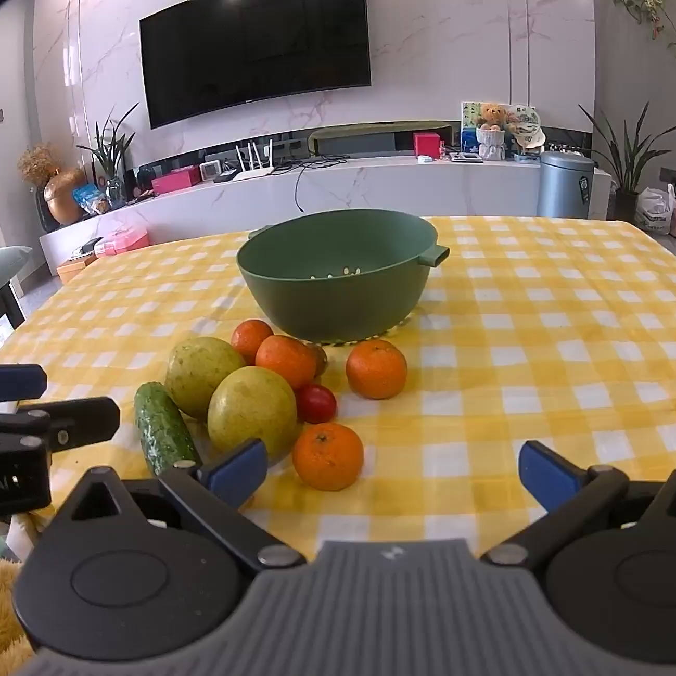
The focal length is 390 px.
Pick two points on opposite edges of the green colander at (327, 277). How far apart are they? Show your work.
Real span ≈ 16.4 cm
Edge pixels: (249, 289), (441, 262)
Span in pixels = √((441 - 249)² + (289 - 262)²) = 194 px
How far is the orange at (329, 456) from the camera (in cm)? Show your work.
Real span ≈ 4.4 cm
Edge pixels: (292, 456), (363, 456)
Span in pixels = 363 - 292 = 71 px
Distance = focal length × real span / span in pixels = 390 × 4.4 / 71 = 24.2 cm
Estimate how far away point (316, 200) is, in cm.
171.2
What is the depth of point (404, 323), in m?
0.382
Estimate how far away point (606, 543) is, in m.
0.055
